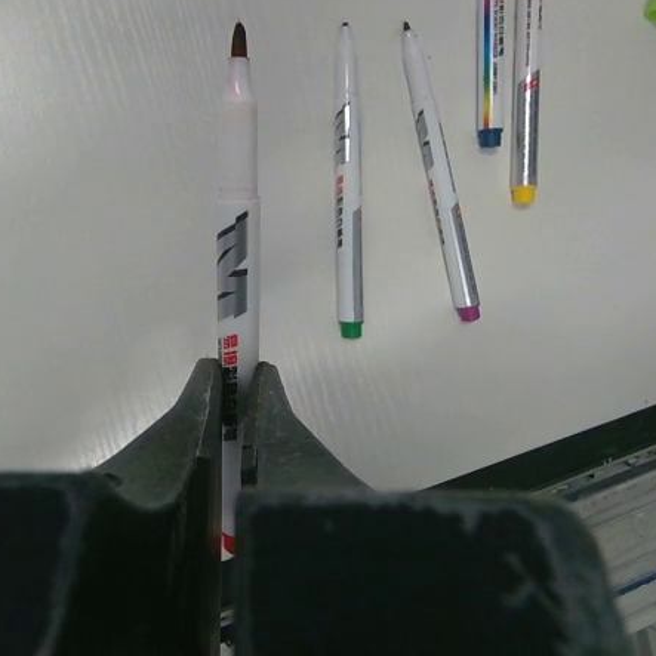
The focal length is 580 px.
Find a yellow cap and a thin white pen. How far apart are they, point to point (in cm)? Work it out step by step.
Yellow cap: pixel (524, 196), depth ≈ 26.1 cm
Thin white pen: pixel (462, 282), depth ≈ 25.8 cm
Difference across the image ≈ 4.9 cm
Depth difference = 26.1 - 25.8 = 0.3 cm
Distance = sqrt(difference across the image^2 + depth difference^2) = sqrt(4.9^2 + 0.3^2) = 4.9 cm
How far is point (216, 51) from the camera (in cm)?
22.5
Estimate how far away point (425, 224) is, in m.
0.257
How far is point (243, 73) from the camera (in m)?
0.128
